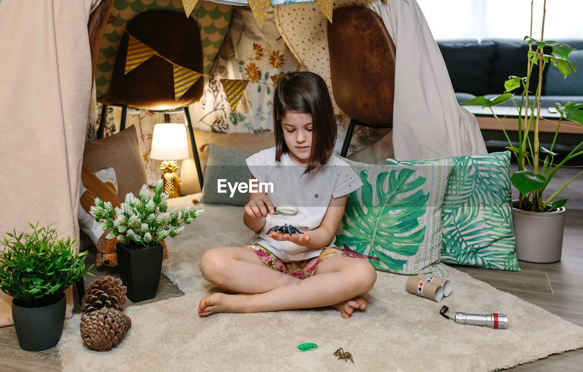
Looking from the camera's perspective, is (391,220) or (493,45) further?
(493,45)

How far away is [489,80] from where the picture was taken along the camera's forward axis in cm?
370

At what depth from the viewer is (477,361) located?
1.09 m

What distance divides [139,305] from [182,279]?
0.19 metres

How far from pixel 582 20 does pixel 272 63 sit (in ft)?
9.36

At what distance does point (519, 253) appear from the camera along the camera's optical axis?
69.7 inches

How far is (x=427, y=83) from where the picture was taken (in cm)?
180

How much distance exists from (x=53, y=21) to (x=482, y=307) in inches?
54.3

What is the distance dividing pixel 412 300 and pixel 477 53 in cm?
288

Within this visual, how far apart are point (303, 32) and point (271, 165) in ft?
2.91

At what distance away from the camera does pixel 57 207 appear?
1.26 metres

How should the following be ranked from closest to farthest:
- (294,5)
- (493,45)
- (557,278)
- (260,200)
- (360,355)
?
1. (360,355)
2. (260,200)
3. (557,278)
4. (294,5)
5. (493,45)

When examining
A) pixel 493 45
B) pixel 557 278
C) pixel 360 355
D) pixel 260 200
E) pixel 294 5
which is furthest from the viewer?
pixel 493 45

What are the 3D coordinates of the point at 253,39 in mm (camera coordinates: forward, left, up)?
(2451, 195, 739)

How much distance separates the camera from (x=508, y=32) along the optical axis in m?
4.00

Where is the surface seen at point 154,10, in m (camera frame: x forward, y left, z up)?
(2.30, 0.65, 0.83)

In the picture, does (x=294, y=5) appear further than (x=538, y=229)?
Yes

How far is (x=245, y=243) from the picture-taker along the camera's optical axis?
1858mm

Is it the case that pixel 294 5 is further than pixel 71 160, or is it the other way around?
pixel 294 5

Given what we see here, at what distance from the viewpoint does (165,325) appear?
48.6 inches

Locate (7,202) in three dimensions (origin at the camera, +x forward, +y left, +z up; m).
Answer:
(1.22, 0.72, -0.04)

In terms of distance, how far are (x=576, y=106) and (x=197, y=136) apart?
1768 millimetres

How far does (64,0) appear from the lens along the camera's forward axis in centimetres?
123
